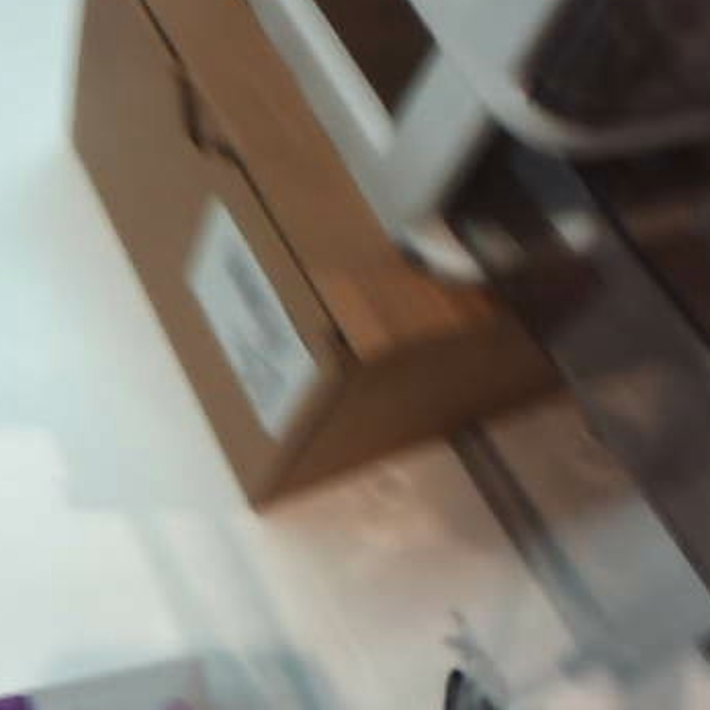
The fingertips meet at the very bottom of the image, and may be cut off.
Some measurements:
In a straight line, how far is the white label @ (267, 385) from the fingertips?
16.4 centimetres
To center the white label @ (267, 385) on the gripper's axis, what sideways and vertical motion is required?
right 1.7 centimetres, then down 5.7 centimetres
